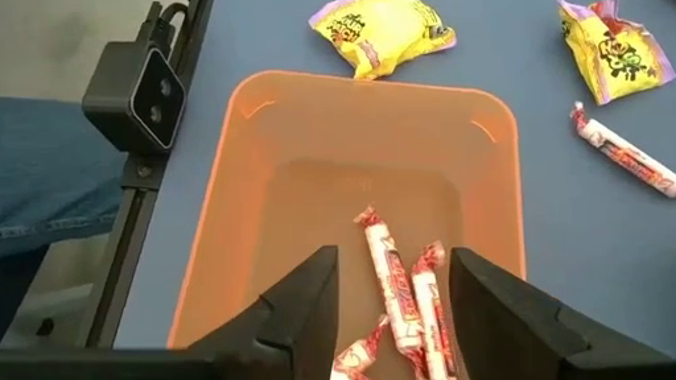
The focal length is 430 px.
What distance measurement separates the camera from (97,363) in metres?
0.036

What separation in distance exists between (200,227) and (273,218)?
0.074 metres

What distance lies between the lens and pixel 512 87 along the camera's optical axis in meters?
0.272

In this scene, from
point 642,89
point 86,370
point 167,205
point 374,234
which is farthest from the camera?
point 642,89

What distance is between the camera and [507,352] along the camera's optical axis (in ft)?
0.238

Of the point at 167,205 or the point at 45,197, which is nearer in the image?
the point at 167,205

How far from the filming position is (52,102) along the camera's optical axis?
19.35 inches

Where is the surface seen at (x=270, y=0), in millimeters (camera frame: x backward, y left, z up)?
(-302, 47, 133)

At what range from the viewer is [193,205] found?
239 millimetres

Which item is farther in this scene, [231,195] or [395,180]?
[395,180]

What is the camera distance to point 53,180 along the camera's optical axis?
47.1 centimetres

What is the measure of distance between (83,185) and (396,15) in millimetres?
391

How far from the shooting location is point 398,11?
0.893 ft

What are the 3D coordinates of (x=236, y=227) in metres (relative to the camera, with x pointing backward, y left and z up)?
(-0.202, 0.047, -0.017)

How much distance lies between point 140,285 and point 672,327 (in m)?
0.274

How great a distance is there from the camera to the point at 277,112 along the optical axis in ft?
0.707

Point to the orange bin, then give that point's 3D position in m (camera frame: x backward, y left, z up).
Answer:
(275,186), at (-0.243, 0.035, 0.002)

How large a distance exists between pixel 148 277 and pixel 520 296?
19.9cm
